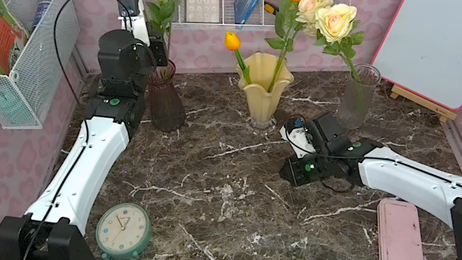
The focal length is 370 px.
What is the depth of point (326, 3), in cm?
73.9
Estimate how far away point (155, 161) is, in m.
1.02
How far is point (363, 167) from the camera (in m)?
0.62
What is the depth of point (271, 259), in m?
0.85
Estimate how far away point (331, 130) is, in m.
0.71
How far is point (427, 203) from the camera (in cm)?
52.9
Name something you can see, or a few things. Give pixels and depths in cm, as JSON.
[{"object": "pink-framed whiteboard", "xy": [443, 39], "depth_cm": 92.6}, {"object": "yellow flower-shaped vase", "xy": [261, 101], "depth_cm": 94.0}, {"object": "clear glass vase", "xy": [363, 77], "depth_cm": 100.4}, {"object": "wooden easel stand", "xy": [444, 114], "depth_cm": 108.0}]
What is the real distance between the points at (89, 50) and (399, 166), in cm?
100.5
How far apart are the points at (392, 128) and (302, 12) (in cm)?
53.2
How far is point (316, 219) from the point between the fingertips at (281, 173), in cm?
14.5
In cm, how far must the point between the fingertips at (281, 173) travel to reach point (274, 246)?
17.0
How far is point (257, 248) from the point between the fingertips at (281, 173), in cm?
18.4
